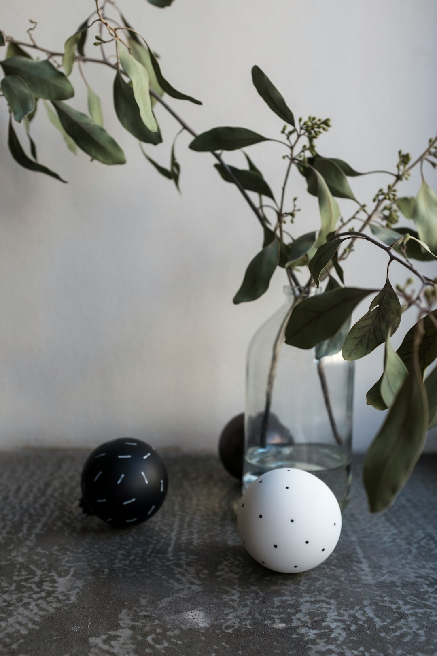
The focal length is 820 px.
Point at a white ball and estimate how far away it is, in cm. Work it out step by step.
Position in the image: (289, 520)
Endpoints: (254, 481), (323, 559)
Size in pixels = √((323 − 254)² + (559 − 481)²) = 104 px
True size ≈ 8.2 cm
Depth = focal length × true size ÷ size in pixels = 820 × 8.2 ÷ 104 = 64.7 cm
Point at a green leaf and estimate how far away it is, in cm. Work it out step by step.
Position in the image: (397, 444)
Endpoints: (373, 511), (416, 364)
Size in pixels = √((416 − 373)² + (511 − 364)²) = 153 px
True size ≈ 9.2 cm
Depth = focal length × true size ÷ size in pixels = 820 × 9.2 ÷ 153 = 49.3 cm
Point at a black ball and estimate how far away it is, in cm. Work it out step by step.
Position in the image: (123, 482)
Endpoints: (92, 514), (153, 449)
Size in pixels = √((153 − 92)² + (514 − 449)²) = 89 px
True size ≈ 7.8 cm
Depth = focal length × true size ÷ size in pixels = 820 × 7.8 ÷ 89 = 71.9 cm
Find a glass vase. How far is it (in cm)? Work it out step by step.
Position in the image: (297, 405)
Endpoints: (285, 288), (340, 507)
Size in pixels = √((340 − 285)² + (507 − 288)²) = 226 px
True size ≈ 21.3 cm
Depth = focal length × true size ÷ size in pixels = 820 × 21.3 ÷ 226 = 77.3 cm
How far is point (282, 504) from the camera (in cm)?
63.8
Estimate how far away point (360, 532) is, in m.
0.746
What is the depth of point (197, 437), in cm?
96.6
